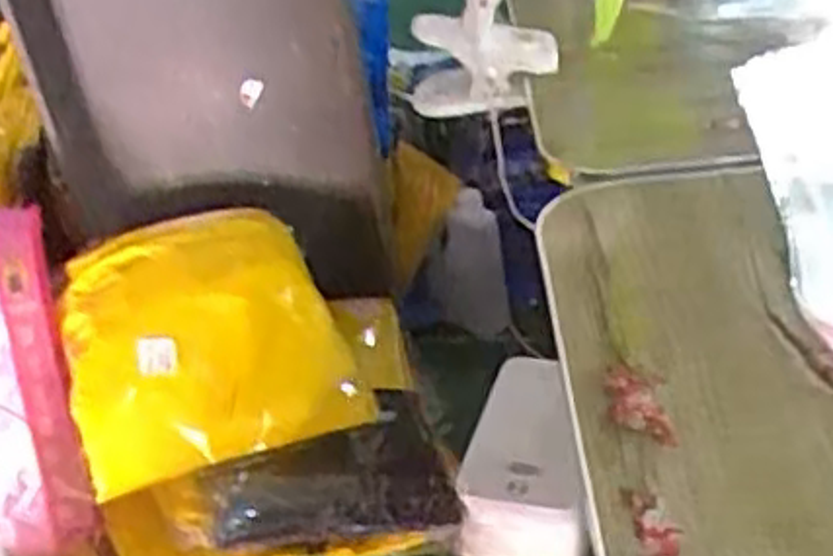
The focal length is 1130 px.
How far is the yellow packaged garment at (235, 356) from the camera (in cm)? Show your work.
Opposite edges: (69, 405), (337, 323)
True size ≈ 24.7 cm
Apparent size = √((337 - 69)² + (405 - 323)²) = 280 px
Depth = focal length · true size / apparent size = 1130 · 24.7 / 280 = 99.7 cm
